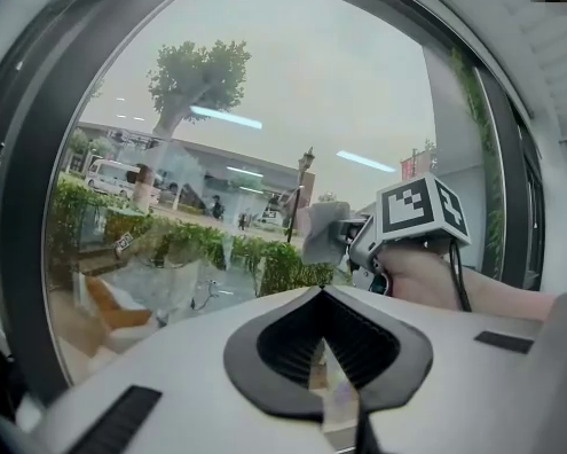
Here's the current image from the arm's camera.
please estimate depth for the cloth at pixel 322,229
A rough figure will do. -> It's roughly 279 mm from the lens.
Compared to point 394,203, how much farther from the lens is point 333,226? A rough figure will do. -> Point 333,226 sits 126 mm further back.
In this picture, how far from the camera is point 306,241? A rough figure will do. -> The camera is 281 mm from point 306,241.
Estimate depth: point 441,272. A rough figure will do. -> Around 124 mm.
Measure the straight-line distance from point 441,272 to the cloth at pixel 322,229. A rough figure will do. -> Straight line: 183 mm.
